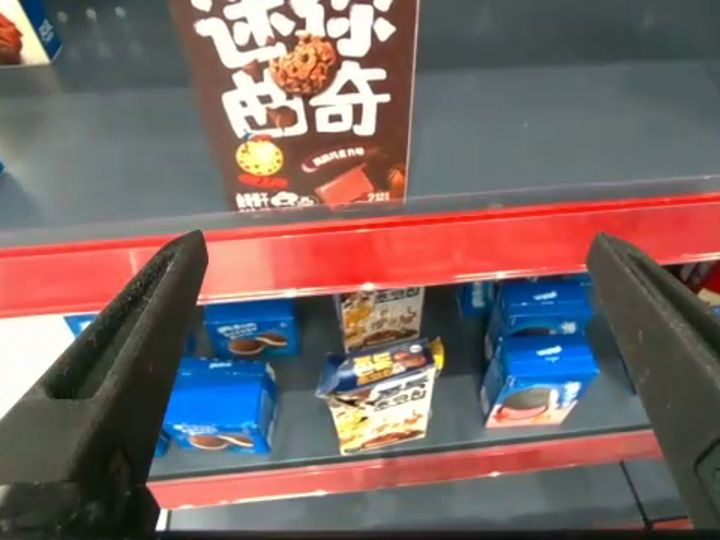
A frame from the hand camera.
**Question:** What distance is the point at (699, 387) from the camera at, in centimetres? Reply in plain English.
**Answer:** The distance from the camera to the point at (699, 387) is 8.3 centimetres.

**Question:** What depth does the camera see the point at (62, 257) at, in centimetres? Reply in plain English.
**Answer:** The distance from the camera to the point at (62, 257) comes out to 24.5 centimetres.

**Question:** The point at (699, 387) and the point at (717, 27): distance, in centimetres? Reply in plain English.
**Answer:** As the crow flies, the point at (699, 387) to the point at (717, 27) is 42.0 centimetres.

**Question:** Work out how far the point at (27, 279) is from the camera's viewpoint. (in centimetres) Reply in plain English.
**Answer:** The distance from the camera to the point at (27, 279) is 25.1 centimetres.

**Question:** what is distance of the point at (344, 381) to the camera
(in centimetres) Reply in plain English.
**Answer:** The point at (344, 381) is at a depth of 48.1 centimetres.

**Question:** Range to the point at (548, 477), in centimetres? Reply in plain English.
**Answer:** In camera coordinates, the point at (548, 477) has a depth of 90.3 centimetres.

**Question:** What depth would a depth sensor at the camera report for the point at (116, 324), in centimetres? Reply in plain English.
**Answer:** The point at (116, 324) sits 9.3 centimetres from the camera.

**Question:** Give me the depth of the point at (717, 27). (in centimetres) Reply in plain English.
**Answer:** The depth of the point at (717, 27) is 37.6 centimetres.

